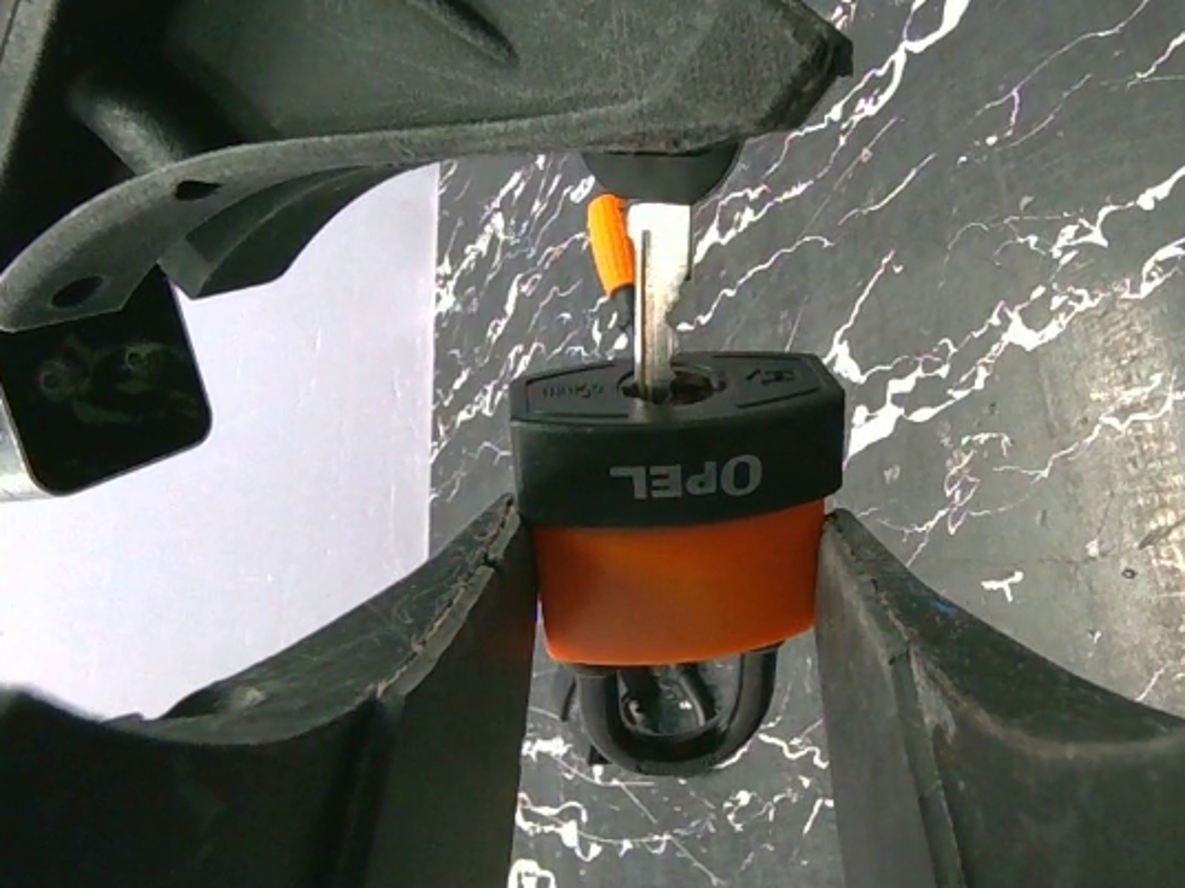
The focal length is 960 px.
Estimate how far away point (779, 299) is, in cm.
42.6
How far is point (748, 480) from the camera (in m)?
0.125
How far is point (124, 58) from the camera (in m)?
0.123
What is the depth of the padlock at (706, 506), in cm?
13.1
